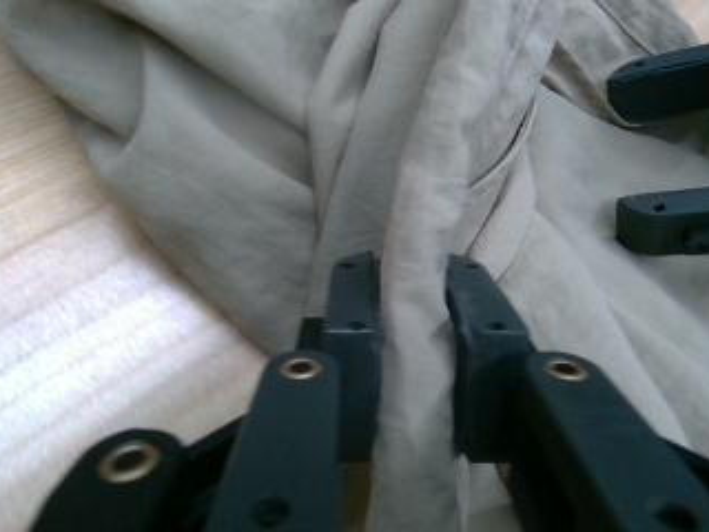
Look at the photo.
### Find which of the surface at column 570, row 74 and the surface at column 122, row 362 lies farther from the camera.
the surface at column 570, row 74

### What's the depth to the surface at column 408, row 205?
about 9 centimetres

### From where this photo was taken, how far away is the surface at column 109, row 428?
about 10 centimetres

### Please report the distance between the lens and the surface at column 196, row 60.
about 12 centimetres

